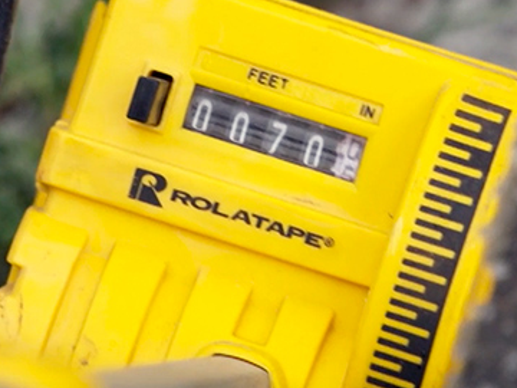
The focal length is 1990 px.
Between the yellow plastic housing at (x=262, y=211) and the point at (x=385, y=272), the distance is 30 millimetres.
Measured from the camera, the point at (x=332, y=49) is 400 millimetres away.
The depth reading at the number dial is 401 millimetres.
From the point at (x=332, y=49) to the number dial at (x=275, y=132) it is 20 millimetres.
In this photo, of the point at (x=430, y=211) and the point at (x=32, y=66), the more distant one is the point at (x=32, y=66).
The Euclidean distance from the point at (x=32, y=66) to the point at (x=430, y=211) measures 228 millimetres.
